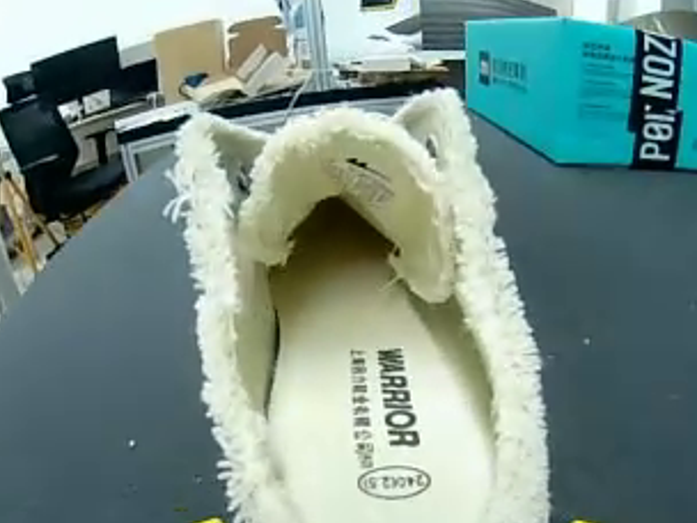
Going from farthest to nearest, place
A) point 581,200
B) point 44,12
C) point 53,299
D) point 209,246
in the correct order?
point 44,12
point 581,200
point 53,299
point 209,246

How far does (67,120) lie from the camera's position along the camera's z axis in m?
2.571

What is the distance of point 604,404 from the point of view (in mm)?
157

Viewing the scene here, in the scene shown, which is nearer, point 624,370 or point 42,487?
point 42,487

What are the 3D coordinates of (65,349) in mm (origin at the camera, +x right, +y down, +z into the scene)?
(-160, 42, 234)

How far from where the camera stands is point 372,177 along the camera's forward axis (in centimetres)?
13.7

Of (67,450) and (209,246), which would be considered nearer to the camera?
(209,246)

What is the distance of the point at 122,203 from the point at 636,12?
4027 mm

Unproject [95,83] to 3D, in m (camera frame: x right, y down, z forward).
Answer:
(-1.600, -1.182, 2.619)

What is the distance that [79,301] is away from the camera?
28.3 centimetres

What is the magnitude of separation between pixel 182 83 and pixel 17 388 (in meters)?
1.672

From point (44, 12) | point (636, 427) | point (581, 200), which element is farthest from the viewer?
point (44, 12)

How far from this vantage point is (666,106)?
0.395 meters

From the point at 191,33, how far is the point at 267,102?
2.037ft

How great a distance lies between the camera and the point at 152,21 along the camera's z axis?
2.764m

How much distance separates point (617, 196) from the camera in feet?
1.175

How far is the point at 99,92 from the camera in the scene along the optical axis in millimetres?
2654

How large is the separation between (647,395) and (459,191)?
11.7 centimetres

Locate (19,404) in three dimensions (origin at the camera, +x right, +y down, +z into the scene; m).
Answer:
(-0.168, 0.063, 0.194)

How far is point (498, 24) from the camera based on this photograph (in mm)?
527

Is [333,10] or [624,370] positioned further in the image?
[333,10]

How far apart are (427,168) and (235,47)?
6.020 feet

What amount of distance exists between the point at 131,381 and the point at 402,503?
0.159m
